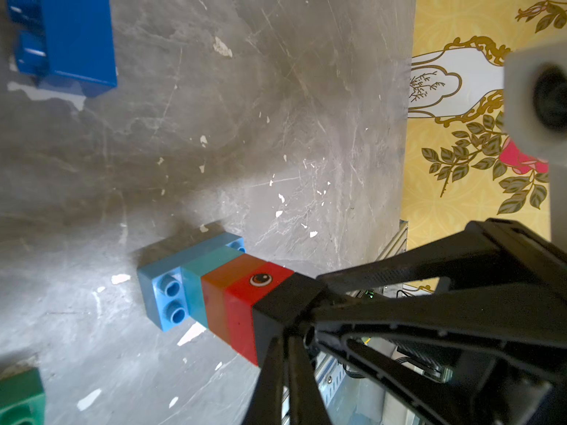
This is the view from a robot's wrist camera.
gap fingertips the blue brick @ <159, 300> (inches):
3.0
the green brick @ <0, 410> horizontal side vs hand:
left
the green brick @ <0, 410> z distance from camera (inches):
3.5
